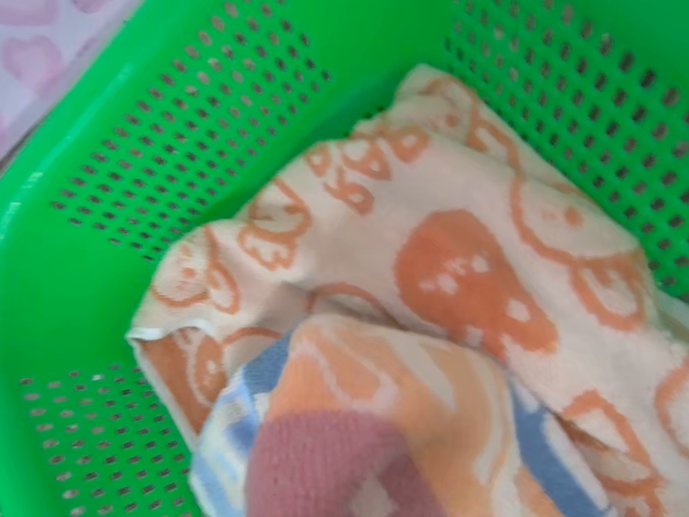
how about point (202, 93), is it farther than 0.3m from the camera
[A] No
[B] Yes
[A]
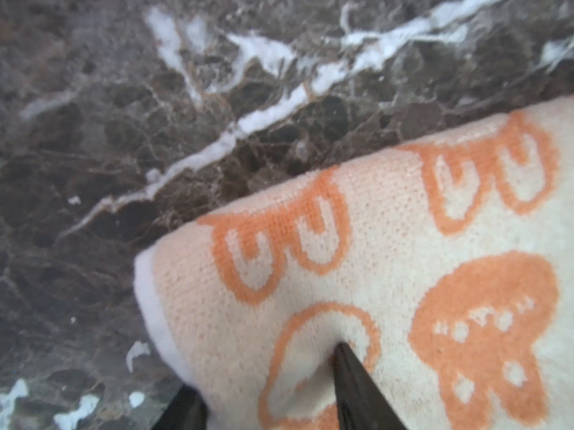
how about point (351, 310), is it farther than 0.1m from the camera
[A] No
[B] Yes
[A]
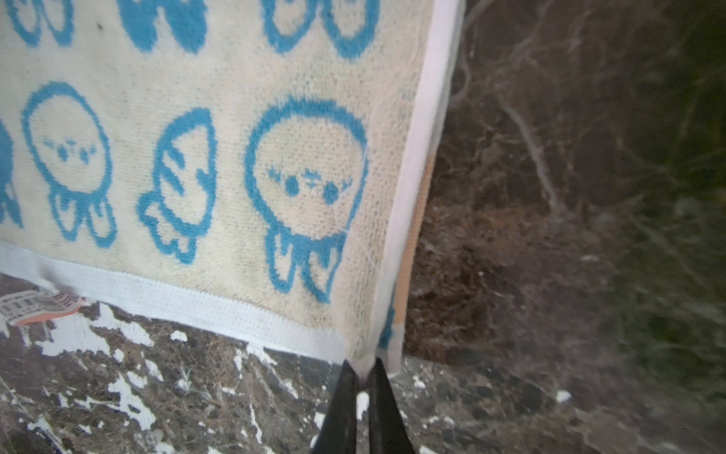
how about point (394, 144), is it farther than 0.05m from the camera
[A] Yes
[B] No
[A]
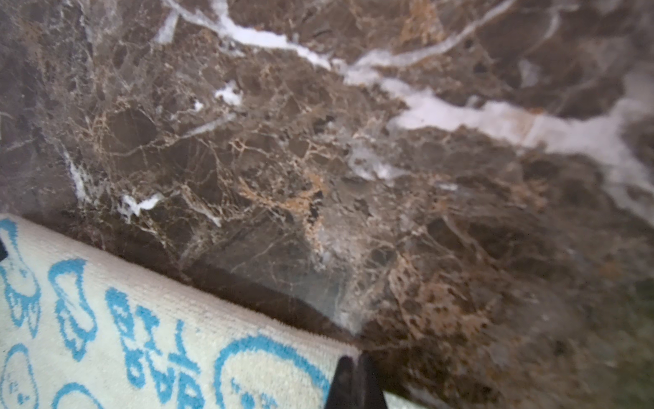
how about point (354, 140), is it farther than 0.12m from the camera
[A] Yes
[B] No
[B]
